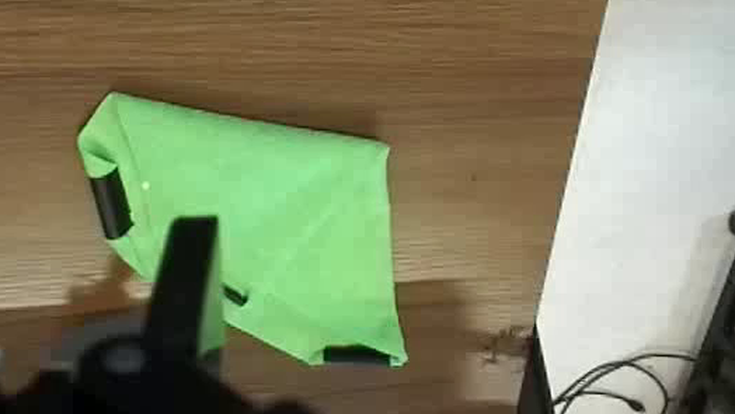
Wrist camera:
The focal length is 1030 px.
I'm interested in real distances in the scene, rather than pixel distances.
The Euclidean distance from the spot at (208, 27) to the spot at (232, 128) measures 64 millimeters.
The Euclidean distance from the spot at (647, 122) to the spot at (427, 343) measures 1011 millimeters.
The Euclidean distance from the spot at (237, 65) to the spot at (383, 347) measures 239 millimeters.
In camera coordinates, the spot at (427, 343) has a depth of 761 millimeters.
